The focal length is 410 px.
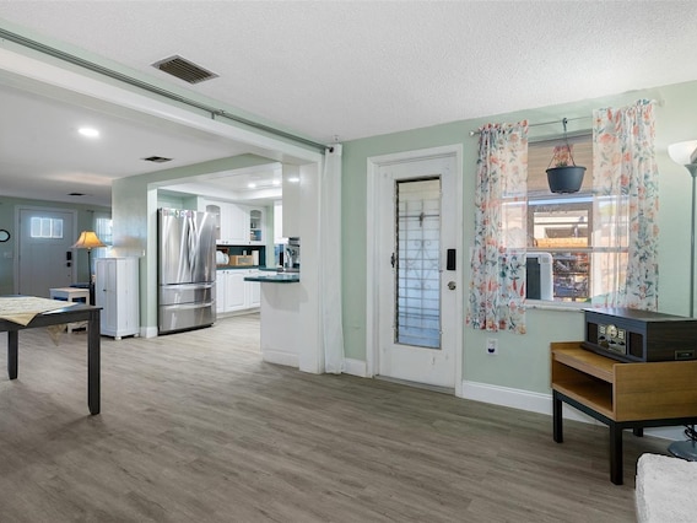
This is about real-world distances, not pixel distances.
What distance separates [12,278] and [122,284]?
15.6 feet

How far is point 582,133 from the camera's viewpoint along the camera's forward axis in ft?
10.1

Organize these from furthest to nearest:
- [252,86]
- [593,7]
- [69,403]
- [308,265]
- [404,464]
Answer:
[308,265] → [69,403] → [252,86] → [404,464] → [593,7]

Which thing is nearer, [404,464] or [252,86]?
[404,464]

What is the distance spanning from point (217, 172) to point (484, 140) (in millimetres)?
3441

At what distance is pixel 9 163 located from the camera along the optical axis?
552cm

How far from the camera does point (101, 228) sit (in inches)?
402

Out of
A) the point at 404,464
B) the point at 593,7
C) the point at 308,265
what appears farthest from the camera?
the point at 308,265

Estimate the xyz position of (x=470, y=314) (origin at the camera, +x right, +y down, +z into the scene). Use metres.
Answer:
(1.02, 0.45, 3.43)

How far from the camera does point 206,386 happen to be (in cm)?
385

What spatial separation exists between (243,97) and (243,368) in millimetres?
2759

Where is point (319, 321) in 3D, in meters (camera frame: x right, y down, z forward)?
(-0.30, 0.62, 4.28)

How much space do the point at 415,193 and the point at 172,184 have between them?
3.90 m

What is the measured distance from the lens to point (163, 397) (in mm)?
3545

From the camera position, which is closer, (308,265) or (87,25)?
(87,25)

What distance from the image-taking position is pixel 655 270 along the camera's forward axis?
272 centimetres

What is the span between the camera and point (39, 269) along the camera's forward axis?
916cm

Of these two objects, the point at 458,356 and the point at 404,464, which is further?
the point at 458,356

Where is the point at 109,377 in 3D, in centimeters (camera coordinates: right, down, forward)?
(-236, 115, 409)

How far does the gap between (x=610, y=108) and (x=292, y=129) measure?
256 cm

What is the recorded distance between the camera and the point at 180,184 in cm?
642

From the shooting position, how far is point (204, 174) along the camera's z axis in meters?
5.49

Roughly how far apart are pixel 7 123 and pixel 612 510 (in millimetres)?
5384
